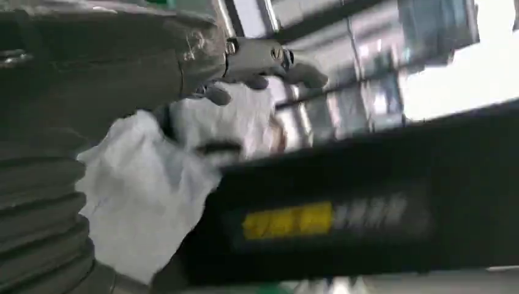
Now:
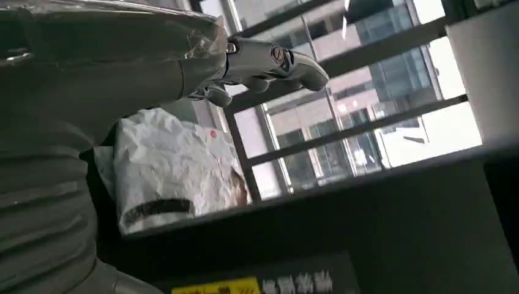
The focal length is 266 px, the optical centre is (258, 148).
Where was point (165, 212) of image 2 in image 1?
[221, 151]
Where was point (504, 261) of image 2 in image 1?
out of view
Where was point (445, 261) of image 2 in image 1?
out of view
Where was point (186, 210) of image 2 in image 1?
[238, 148]
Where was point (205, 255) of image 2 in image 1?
[279, 184]
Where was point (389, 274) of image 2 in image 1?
[461, 197]
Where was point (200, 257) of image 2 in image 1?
[275, 186]
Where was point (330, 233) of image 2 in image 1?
[406, 161]
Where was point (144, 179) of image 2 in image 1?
[200, 120]
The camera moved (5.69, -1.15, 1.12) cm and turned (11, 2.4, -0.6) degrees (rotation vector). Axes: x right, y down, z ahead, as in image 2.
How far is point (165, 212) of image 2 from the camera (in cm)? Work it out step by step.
Match in image 1: (221, 151)
Lens distortion: small
With the camera's turn undone = (221, 151) rotated by (-11, -2.4, 0.6) degrees = (208, 203)
Parallax in x = 208 - 165 = 43 px
Pixels from centre = 208 - 258 = -50 px
Depth = (focal length * move right - pixels from centre * move ahead) / parallax = (266 * 5.69 - (-50) * 1.12) / 43 = (1513.54 - (-56)) / 43 = 1569.54 / 43 = 36.5 cm
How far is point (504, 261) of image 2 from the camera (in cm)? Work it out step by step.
Match in image 1: out of view, so can't triangulate
Depth: about 17.8 cm
